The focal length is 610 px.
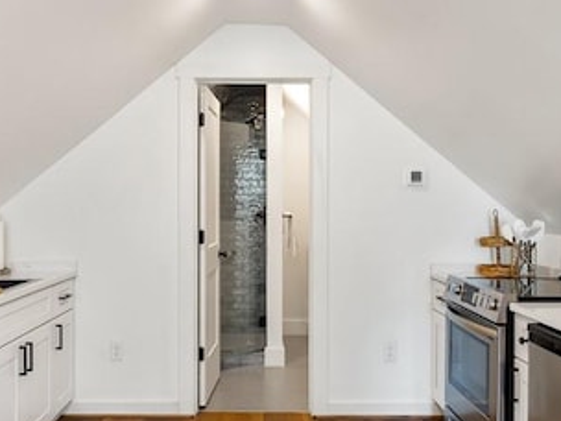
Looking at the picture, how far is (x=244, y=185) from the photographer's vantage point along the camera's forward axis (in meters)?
5.22

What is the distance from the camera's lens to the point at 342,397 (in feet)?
11.9

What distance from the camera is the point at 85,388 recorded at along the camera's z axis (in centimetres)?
358

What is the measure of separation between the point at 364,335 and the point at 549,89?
1.93 meters

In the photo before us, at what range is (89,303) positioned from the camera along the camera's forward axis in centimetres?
358

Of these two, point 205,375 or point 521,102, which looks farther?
point 205,375

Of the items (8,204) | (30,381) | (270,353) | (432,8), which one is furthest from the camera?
(270,353)

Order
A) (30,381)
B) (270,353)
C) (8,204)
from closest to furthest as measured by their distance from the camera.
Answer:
(30,381) → (8,204) → (270,353)

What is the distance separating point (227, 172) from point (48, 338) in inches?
93.3

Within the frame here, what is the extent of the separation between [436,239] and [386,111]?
0.80 meters

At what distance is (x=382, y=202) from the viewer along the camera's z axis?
11.9 feet

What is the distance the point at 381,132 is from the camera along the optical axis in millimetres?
3631

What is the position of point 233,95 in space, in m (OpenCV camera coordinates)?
(-0.41, -0.99, 5.27)

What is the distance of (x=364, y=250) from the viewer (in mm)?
3628

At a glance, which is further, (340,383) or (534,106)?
(340,383)

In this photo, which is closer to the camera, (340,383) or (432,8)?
(432,8)

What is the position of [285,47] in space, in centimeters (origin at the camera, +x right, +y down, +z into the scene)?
(2, -96, 361)

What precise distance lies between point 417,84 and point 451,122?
29 cm

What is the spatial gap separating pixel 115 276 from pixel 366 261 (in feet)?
4.86

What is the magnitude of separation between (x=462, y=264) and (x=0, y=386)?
2.52m

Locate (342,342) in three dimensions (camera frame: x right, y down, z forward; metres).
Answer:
(0.36, 0.78, 3.62)

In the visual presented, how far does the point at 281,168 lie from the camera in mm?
4784

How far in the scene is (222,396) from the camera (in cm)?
404
